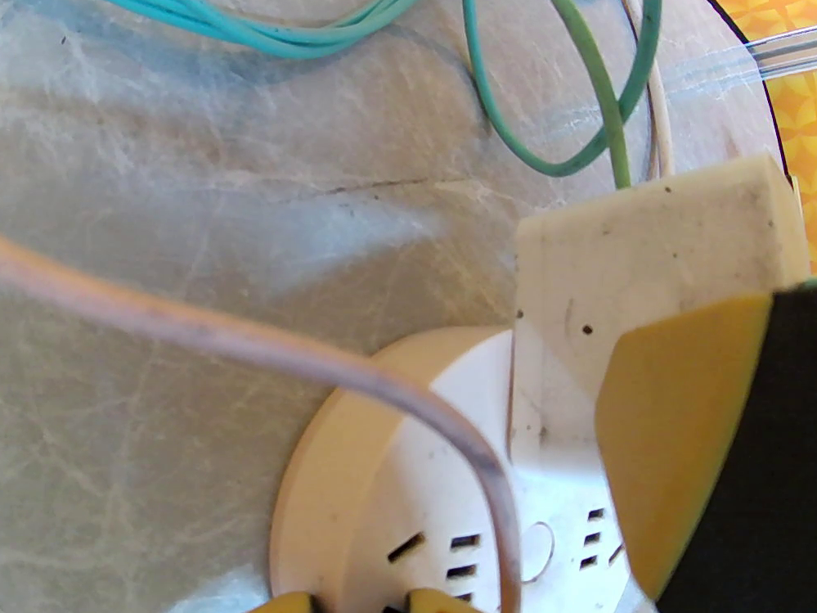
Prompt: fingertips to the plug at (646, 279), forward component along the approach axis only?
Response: Around 0.8 centimetres.

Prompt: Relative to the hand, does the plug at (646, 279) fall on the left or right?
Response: Right.

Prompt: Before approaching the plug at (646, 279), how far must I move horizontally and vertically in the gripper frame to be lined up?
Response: Right 5.3 centimetres and up 5.5 centimetres.

